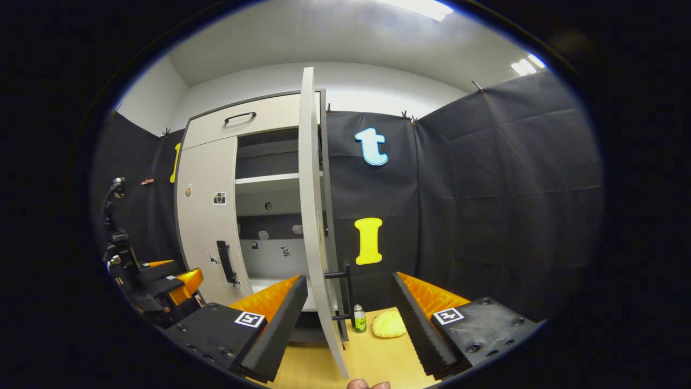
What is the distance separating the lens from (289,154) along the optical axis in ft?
2.252

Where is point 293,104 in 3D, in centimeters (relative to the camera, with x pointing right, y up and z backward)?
(-16.1, 32.5, -43.4)

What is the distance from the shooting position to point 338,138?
90.9 cm

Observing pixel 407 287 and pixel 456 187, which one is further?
pixel 456 187

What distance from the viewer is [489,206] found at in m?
0.576

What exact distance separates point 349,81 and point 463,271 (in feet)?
5.696

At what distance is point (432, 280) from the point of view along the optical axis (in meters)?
0.784

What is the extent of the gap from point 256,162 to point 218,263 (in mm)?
494

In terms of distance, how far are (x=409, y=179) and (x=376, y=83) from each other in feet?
3.606

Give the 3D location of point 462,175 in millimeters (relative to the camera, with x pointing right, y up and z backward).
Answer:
(581, 133, -723)

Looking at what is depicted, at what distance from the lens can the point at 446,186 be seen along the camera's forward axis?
806 mm

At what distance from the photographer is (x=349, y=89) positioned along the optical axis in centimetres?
116.0

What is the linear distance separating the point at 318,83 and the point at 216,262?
4.987 ft

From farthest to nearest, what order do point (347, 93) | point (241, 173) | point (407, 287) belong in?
point (347, 93)
point (241, 173)
point (407, 287)

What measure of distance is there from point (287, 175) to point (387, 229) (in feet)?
2.042

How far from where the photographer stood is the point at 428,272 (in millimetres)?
819

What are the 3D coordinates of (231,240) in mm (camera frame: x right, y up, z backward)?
(-295, -122, -363)

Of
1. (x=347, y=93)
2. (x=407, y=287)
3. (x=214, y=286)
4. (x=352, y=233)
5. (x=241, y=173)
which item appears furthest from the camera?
(x=347, y=93)

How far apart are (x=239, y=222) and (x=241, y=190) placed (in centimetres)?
19.9

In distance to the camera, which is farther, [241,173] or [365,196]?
[365,196]

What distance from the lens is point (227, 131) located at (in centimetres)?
39.5

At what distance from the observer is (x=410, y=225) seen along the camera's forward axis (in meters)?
0.899

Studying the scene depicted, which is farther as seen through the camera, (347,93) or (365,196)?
(347,93)
